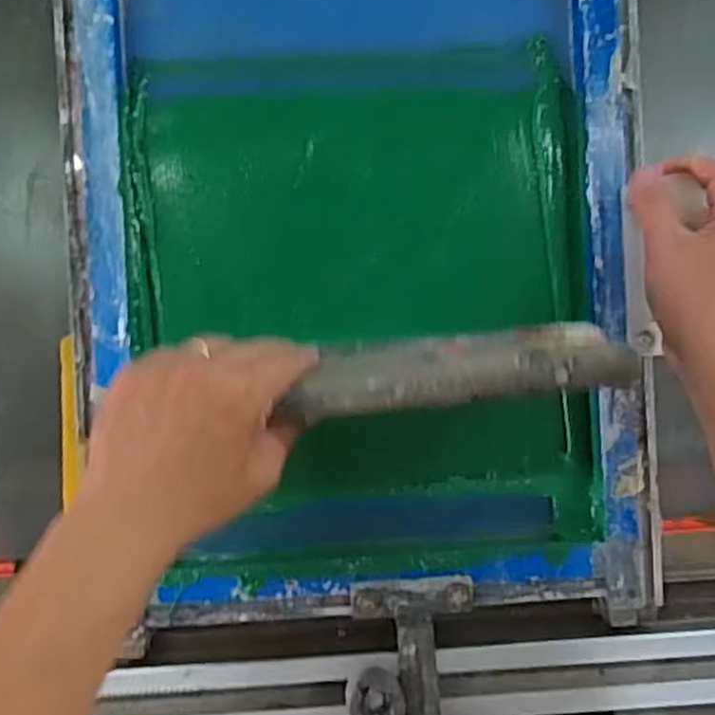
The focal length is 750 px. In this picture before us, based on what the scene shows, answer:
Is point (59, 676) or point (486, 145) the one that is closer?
point (59, 676)

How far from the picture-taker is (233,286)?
0.55 metres

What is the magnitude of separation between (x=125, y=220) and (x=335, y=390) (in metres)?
0.21

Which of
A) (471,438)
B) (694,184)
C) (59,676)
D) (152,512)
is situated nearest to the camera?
(59,676)

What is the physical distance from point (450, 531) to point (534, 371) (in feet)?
0.62

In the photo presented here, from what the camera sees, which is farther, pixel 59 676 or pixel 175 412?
pixel 175 412

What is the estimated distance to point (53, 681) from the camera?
313 millimetres

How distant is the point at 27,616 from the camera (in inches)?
12.52

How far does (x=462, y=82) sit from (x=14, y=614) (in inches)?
17.58

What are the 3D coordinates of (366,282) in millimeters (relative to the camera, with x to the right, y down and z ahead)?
(6, -55, 555)

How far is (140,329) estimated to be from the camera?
0.53m

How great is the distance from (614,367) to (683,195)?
15.8 centimetres

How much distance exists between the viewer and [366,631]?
542 mm

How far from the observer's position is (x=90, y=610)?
0.33m

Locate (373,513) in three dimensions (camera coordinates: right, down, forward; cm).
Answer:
(1.1, 11.6, 55.4)

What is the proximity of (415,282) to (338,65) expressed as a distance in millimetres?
169

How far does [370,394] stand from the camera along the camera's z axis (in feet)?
1.34

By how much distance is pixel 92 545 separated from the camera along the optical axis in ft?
1.10

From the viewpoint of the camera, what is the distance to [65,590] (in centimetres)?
32.4

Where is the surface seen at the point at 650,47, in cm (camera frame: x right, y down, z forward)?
(22.2, -23.5, 58.3)

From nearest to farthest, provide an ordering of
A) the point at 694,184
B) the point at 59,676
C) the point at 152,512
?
1. the point at 59,676
2. the point at 152,512
3. the point at 694,184

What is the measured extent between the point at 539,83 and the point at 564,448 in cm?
26.5
